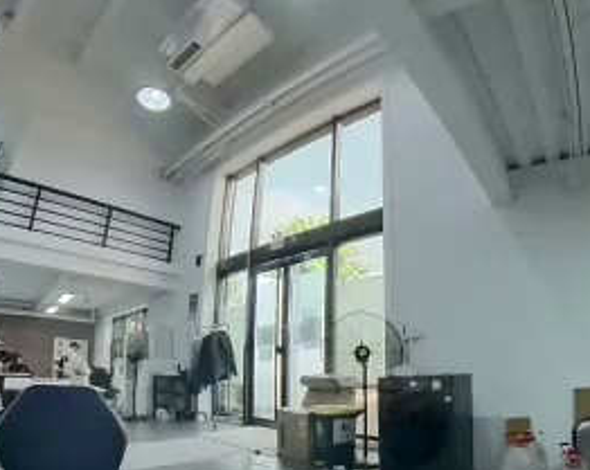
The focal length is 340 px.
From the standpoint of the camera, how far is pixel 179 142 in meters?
7.313

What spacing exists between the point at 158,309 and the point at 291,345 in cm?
371.6

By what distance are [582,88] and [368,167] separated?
2.859 m

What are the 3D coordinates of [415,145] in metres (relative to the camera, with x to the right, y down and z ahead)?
(1.290, -1.043, 3.695)

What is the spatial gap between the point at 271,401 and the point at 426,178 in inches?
140.31

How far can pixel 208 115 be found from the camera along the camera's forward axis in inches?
247.70

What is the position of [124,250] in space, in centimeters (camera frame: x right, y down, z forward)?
(-313.4, 18.6, 627.0)

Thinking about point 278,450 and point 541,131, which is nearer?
point 541,131

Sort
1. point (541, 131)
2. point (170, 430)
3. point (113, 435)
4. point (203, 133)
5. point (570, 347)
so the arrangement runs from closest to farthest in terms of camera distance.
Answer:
point (113, 435) < point (570, 347) < point (541, 131) < point (170, 430) < point (203, 133)

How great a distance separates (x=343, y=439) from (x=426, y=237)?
2093 millimetres

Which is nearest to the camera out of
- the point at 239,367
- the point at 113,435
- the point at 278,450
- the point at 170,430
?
the point at 113,435

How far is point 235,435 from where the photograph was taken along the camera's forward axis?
390.1 cm

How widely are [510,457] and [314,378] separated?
218.0 centimetres

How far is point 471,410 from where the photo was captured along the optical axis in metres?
2.081

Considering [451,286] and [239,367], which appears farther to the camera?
[239,367]

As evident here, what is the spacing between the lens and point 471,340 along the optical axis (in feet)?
8.371

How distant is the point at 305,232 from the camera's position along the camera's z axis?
4770 mm

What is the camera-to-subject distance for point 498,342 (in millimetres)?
2375

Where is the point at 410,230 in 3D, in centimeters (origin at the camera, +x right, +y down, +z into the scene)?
(116.9, -7.7, 338.1)

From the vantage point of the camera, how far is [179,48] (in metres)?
4.766

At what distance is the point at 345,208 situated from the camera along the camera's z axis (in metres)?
4.517

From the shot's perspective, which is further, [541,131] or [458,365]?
[458,365]

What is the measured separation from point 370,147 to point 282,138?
5.719 feet
